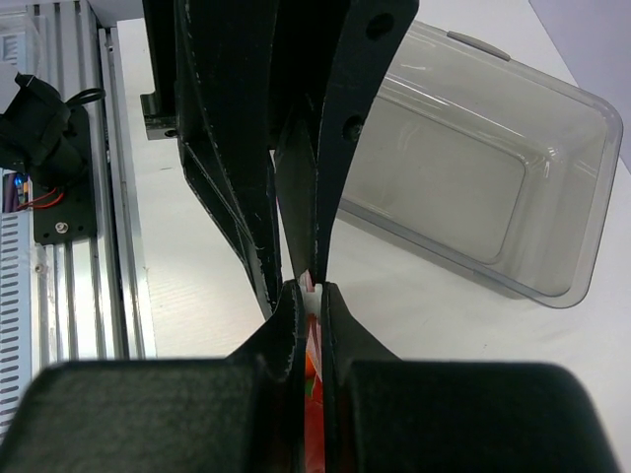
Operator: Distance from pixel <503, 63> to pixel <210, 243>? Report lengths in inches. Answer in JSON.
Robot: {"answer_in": 17.9}
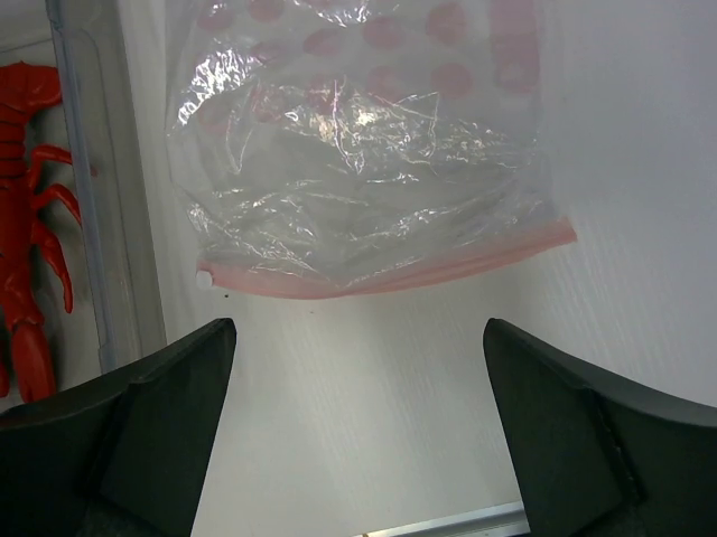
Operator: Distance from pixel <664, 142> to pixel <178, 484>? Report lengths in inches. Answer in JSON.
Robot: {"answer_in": 12.1}
